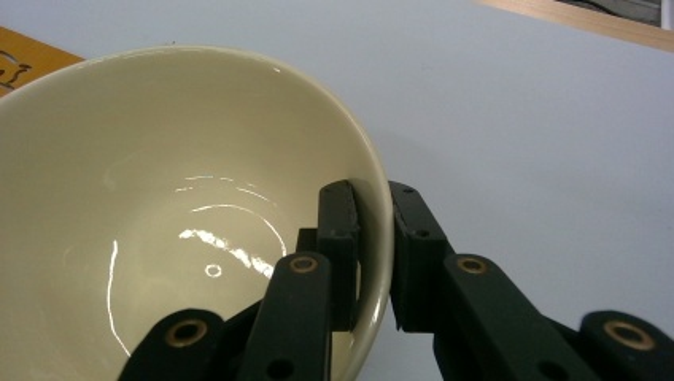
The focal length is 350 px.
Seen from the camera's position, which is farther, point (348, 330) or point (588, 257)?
point (588, 257)

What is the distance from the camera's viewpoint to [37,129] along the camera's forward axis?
0.11 meters

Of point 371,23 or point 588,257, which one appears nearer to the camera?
point 588,257

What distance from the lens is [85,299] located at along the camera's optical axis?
142mm

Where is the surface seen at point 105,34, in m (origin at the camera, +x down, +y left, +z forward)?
(-0.122, 0.180, 0.267)

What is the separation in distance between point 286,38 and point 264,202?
0.506ft

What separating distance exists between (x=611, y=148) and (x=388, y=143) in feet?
0.49

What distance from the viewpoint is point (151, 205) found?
170 mm

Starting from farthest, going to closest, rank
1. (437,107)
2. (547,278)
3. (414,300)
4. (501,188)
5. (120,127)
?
(437,107) > (501,188) > (547,278) > (120,127) > (414,300)

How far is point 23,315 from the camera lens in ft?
0.37

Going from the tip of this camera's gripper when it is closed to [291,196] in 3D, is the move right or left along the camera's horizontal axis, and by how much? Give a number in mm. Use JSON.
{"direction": "left", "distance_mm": 31}

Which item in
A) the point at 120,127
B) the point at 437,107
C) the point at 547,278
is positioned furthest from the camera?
the point at 437,107

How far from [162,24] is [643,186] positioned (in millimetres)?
360

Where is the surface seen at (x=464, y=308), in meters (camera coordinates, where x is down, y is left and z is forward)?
(0.020, -0.022, 0.059)

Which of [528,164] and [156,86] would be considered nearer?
[156,86]

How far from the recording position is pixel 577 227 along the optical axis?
0.666ft

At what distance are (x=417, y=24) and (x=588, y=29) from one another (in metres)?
0.16

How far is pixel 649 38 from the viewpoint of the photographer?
1.001 feet

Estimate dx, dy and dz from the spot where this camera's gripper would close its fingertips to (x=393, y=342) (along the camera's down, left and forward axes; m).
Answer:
(0.070, -0.020, 0.061)

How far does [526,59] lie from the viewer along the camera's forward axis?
26.5 cm

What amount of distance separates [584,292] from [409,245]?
0.554ft

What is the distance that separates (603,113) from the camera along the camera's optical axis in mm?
242

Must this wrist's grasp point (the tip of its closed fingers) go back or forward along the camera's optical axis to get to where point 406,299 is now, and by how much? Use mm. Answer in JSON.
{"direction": "back", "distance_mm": 36}

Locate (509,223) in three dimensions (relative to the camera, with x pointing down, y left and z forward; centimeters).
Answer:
(2.0, -10.2, 20.3)

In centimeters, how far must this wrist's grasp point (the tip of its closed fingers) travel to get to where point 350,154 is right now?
1.9

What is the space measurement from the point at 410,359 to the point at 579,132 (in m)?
0.19

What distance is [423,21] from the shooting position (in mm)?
282
